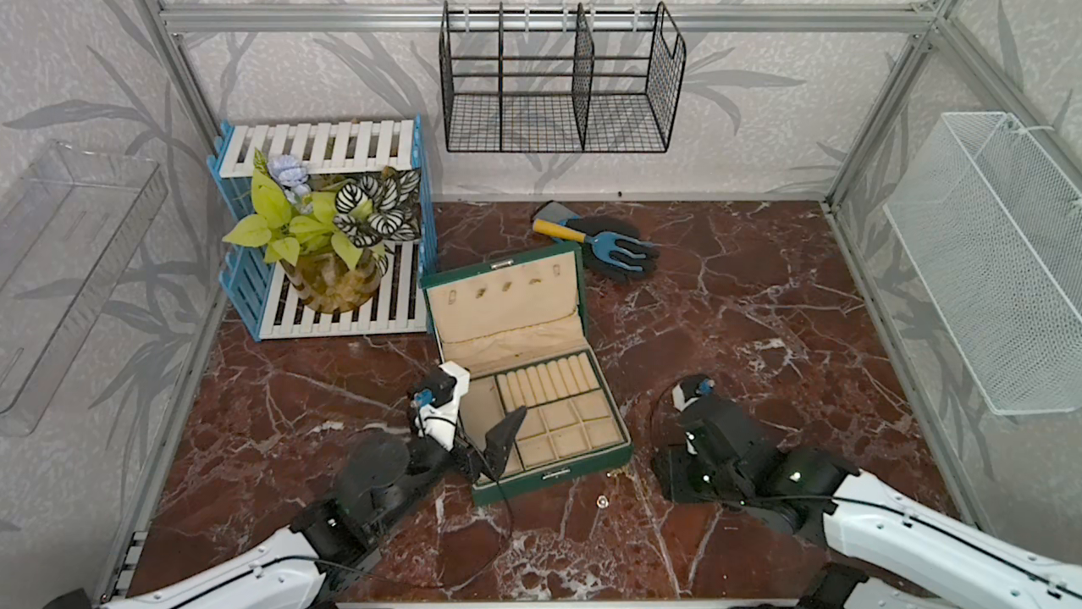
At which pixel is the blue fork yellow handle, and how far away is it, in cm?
(605, 246), 112.8 cm
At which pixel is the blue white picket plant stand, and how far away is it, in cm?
(327, 228), 85.1 cm
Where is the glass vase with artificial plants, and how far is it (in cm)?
(329, 235), 85.0 cm
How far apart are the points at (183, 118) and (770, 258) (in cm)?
106.8
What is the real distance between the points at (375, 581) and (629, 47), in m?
0.871
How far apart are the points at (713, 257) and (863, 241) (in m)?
0.316
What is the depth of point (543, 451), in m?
0.864
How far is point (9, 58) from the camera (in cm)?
70.2
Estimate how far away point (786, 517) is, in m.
0.576
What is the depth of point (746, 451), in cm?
63.2
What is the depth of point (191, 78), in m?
1.027
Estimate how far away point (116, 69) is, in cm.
89.1
